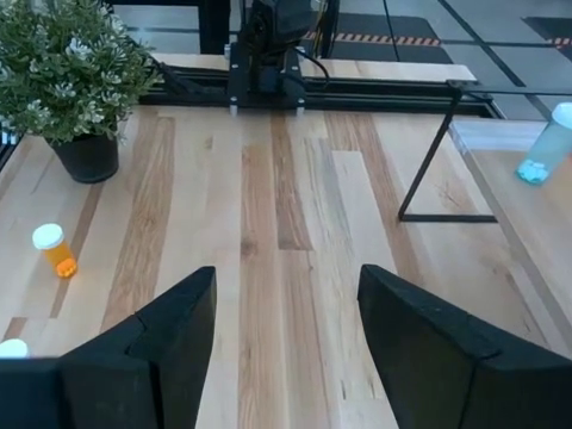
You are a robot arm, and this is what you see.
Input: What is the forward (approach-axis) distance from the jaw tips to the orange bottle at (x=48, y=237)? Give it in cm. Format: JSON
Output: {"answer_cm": 24}
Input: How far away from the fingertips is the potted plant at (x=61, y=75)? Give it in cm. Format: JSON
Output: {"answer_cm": 36}
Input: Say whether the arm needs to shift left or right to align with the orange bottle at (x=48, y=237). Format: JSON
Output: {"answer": "left"}
